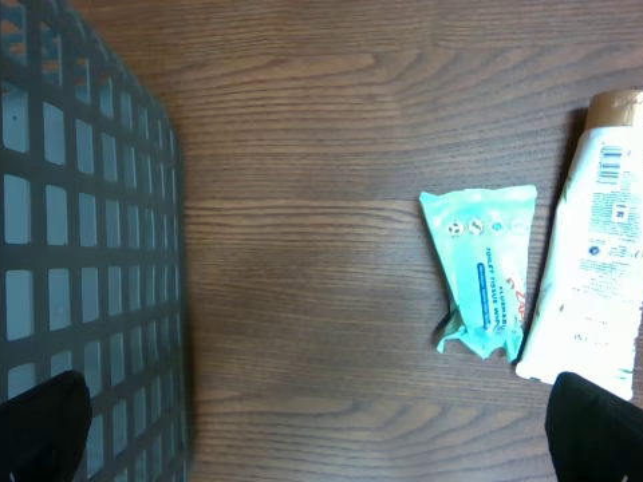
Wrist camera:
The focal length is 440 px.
### Should you shift left or right to be lined up with the teal pouch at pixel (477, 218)?
A. right
B. left
A

### distance from camera to the tube at pixel (582, 342)?
A. 16 centimeters
B. 31 centimeters
B

### Question for the scene: gripper goes 10 centimeters ahead in its facing direction — is the teal pouch still beyond it?
A. No
B. Yes
B

### How far does the barcode lie from the point of view of this shot?
A. 45 centimeters
B. 29 centimeters
B

